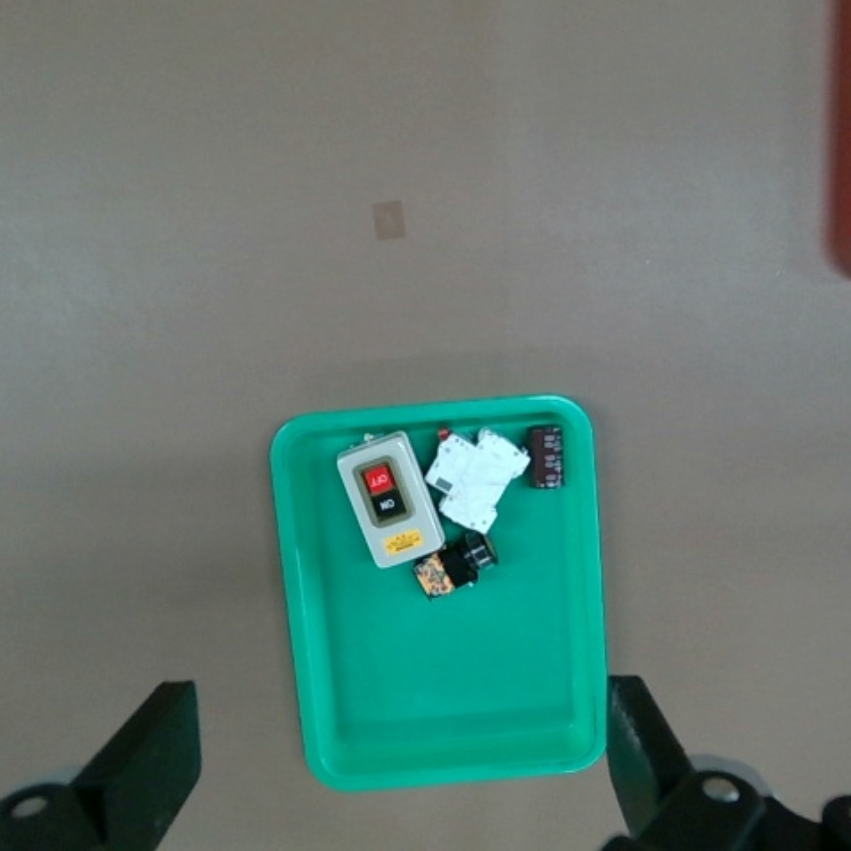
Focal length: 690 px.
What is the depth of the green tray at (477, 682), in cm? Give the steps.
True size ≈ 32.9 cm
Edges: (428, 405), (459, 781)
Size in pixels = √((459 - 428)² + (781 - 405)²) = 377 px
Depth = focal length · true size / size in pixels = 690 · 32.9 / 377 = 60.2 cm
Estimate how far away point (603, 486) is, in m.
0.60
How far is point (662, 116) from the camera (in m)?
0.56
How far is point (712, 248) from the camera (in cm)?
57.2
